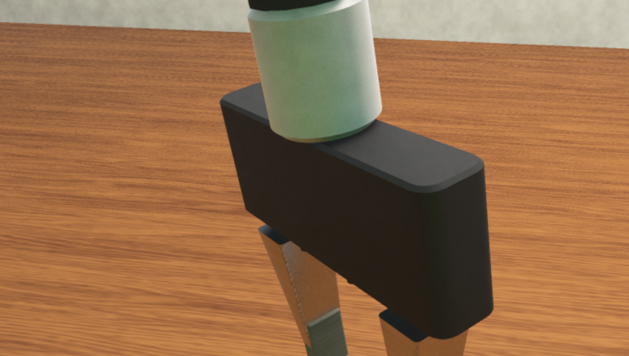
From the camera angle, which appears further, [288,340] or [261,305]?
[261,305]

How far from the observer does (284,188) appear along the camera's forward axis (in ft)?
0.924

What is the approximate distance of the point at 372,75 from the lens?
0.243 meters

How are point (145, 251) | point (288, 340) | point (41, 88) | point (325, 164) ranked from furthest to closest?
point (41, 88) → point (145, 251) → point (288, 340) → point (325, 164)

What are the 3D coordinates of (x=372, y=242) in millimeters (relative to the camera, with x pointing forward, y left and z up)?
(236, -20, -22)

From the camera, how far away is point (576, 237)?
3.845ft

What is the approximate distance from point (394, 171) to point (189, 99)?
1661mm

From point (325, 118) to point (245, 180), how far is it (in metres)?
0.088

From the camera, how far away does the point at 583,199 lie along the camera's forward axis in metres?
1.302

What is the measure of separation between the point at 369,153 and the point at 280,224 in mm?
83

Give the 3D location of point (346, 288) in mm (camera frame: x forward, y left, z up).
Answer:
(1034, -48, -165)

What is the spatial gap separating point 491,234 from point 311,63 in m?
1.007

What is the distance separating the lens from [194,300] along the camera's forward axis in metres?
1.007

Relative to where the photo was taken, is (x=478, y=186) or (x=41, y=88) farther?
(x=41, y=88)

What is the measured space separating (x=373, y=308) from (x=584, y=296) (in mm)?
314

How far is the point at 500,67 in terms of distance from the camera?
2089 millimetres

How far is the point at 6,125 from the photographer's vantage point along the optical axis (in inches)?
64.80

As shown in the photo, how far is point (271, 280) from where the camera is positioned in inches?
41.49

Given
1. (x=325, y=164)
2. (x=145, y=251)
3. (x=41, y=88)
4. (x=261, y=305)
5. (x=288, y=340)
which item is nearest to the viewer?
(x=325, y=164)

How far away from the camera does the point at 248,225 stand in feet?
3.971

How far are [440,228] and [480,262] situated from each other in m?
0.024

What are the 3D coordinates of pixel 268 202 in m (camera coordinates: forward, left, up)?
(0.303, 0.020, -0.011)
